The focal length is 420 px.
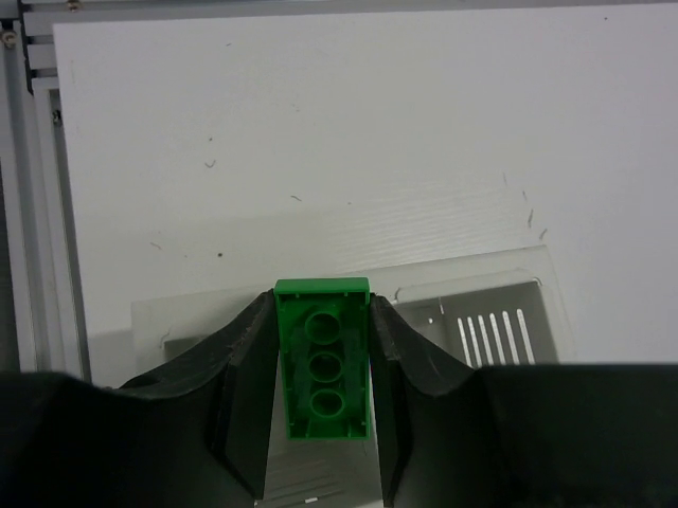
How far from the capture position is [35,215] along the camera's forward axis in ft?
1.011

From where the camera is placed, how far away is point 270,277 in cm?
30.0

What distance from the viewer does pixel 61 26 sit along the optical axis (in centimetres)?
31.2

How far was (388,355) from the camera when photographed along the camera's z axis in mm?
92

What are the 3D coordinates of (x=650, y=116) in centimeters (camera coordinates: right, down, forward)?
(31.2, -14.0, 41.7)

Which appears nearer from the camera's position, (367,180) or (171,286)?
(171,286)

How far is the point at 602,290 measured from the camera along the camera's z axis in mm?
355

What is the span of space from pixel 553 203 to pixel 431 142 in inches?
4.83

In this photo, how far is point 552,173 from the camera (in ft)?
1.228

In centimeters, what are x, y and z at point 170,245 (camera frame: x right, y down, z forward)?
(-12.2, -0.7, 29.1)

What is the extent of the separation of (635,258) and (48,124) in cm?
49.9

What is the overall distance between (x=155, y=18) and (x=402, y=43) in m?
0.209

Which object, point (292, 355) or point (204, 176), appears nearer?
point (292, 355)

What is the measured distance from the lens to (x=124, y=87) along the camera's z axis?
0.311 m

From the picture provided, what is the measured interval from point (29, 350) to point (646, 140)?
0.568 metres

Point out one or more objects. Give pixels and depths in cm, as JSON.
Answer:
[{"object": "white bin", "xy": [493, 333], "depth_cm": 23.4}, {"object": "green brick", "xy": [321, 365], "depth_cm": 14.7}]

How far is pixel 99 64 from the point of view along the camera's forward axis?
0.311 m

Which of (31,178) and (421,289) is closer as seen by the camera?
(421,289)
